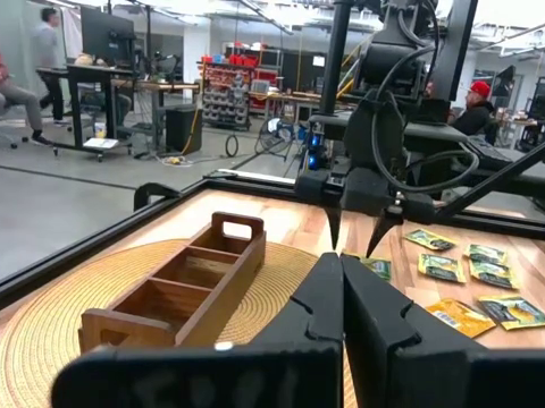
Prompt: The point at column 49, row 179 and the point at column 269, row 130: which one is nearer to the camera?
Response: point at column 49, row 179

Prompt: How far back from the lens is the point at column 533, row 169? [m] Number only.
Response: 0.72

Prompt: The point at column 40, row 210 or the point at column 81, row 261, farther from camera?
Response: point at column 40, row 210

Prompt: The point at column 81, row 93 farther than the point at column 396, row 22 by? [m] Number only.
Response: 3.55

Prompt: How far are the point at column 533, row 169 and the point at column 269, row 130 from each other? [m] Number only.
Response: 3.93

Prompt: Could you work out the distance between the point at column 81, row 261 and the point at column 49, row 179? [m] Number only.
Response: 3.11

